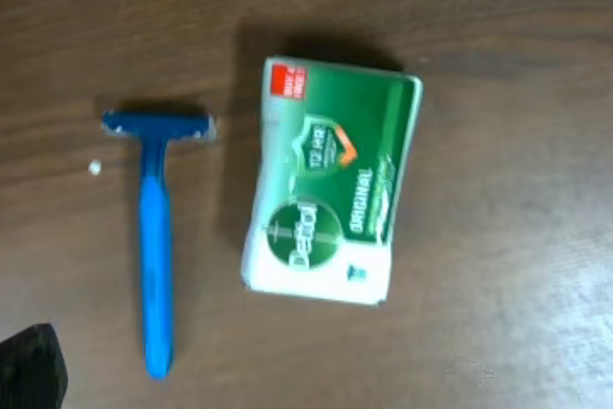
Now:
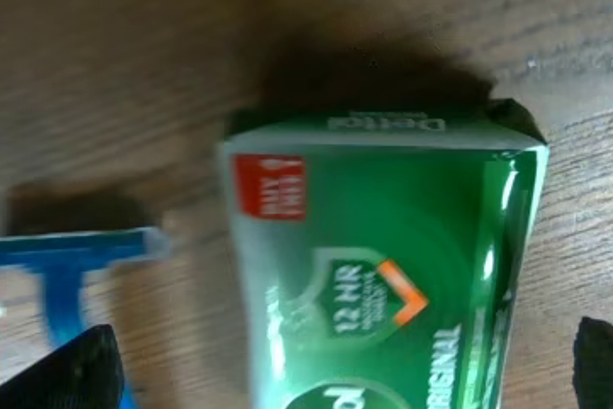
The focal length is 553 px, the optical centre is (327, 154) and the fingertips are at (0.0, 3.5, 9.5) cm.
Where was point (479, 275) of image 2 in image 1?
[384, 140]
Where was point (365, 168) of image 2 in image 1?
[335, 77]
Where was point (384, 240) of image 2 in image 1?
[339, 116]
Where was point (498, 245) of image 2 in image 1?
[395, 124]
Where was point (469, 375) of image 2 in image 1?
[374, 204]
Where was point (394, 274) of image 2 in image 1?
[342, 135]
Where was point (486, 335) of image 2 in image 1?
[385, 180]
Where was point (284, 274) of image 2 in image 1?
[287, 128]
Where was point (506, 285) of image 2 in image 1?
[397, 151]
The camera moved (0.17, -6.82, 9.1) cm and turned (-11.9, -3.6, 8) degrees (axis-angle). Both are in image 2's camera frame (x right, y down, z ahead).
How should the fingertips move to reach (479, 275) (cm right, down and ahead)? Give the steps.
Same point in image 1: (384, 140)
Lens distortion: small
With the camera's turn undone = (384, 140) rotated by (11.9, 3.6, -8) degrees = (411, 12)
Disparity in y = 12 − 275 = -263 px
Pixels from centre = 12 − 154 = -142 px
Depth = (focal length × move down − pixels from centre × move ahead) ÷ disparity = (553 × (-6.82) − (-142) × 9.1) ÷ (-263) = (-3771.46 − (-1292.2)) ÷ (-263) = -2479.26 ÷ (-263) = 9.4 cm
Right of the camera = (x − centre x) × depth ÷ focal length = (479 − 327) × 9.4 ÷ 553 = 2.6 cm
Down from the camera = (y − centre y) × depth ÷ focal length = (275 − 154) × 9.4 ÷ 553 = 2.1 cm
From the fingertips = (right, down, depth) − fingertips = (2.6, 2.1, 9.4) − (0.0, 3.5, 9.5) = (2.6, -1.4, -0.1) cm
Between the fingers? maybe
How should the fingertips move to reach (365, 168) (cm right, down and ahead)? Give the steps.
Same point in image 1: (335, 77)
Lens distortion: small
With the camera's turn undone = (335, 77) rotated by (11.9, 3.6, -8) degrees = (351, -48)
Disparity in y = -48 − 168 = -216 px
Pixels from centre = -48 − 154 = -202 px
Depth = (focal length × move down − pixels from centre × move ahead) ÷ disparity = (553 × (-6.82) − (-202) × 9.1) ÷ (-216) = (-3771.46 − (-1838.2)) ÷ (-216) = -1933.26 ÷ (-216) = 9.0 cm
Right of the camera = (x − centre x) × depth ÷ focal length = (365 − 327) × 9.0 ÷ 553 = 0.6 cm
Down from the camera = (y − centre y) × depth ÷ focal length = (168 − 154) × 9.0 ÷ 553 = 0.2 cm
From the fingertips = (right, down, depth) − fingertips = (0.6, 0.2, 9.0) − (0.0, 3.5, 9.5) = (0.6, -3.3, -0.5) cm
Between the fingers? no
